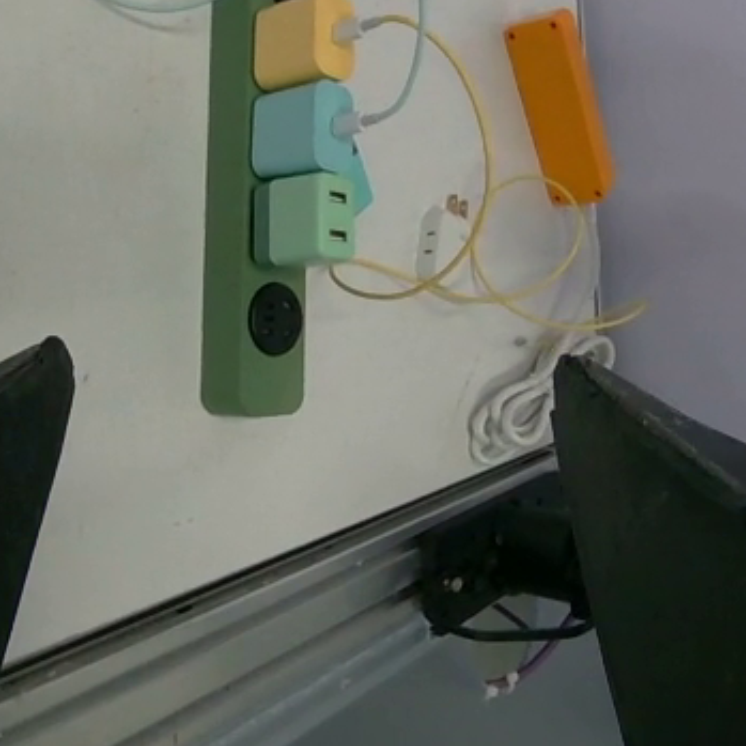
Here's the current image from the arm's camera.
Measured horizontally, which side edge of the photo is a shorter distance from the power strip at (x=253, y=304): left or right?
left
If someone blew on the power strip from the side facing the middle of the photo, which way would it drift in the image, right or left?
left
